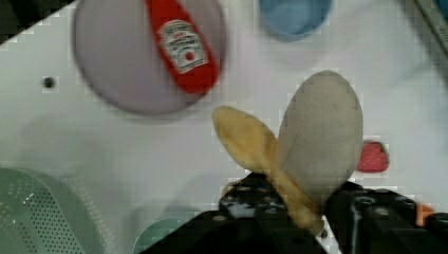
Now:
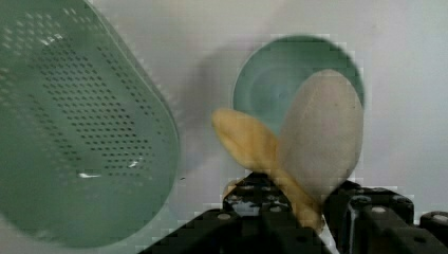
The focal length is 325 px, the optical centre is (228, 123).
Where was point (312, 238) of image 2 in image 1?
on the gripper
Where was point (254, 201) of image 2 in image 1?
on the gripper
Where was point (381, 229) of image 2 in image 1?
on the gripper
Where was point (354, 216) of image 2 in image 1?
on the gripper
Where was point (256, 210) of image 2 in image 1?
on the gripper
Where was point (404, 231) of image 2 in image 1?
on the gripper
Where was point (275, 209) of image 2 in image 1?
on the gripper
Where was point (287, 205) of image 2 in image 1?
on the gripper
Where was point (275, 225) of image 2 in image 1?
on the gripper
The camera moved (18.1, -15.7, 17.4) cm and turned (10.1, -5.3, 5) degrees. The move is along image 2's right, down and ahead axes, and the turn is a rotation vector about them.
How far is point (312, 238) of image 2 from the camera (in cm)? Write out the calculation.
In image 1: it moves with the camera, so can't triangulate
Depth ≈ 8.7 cm
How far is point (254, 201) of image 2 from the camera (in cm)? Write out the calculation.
In image 1: it moves with the camera, so can't triangulate
Depth ≈ 12.2 cm
